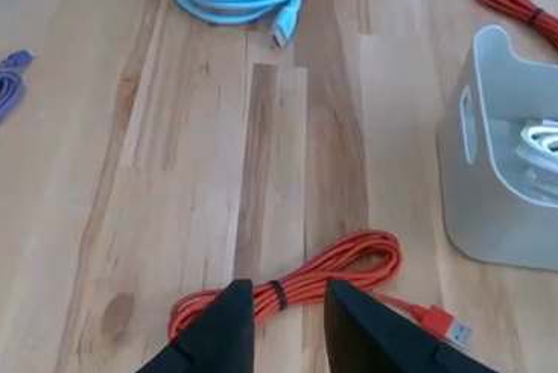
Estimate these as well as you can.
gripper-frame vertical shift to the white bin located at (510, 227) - 48 mm down
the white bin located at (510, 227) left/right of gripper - Right
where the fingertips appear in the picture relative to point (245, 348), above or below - Above
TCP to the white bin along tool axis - 160 mm
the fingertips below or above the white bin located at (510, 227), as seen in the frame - Below
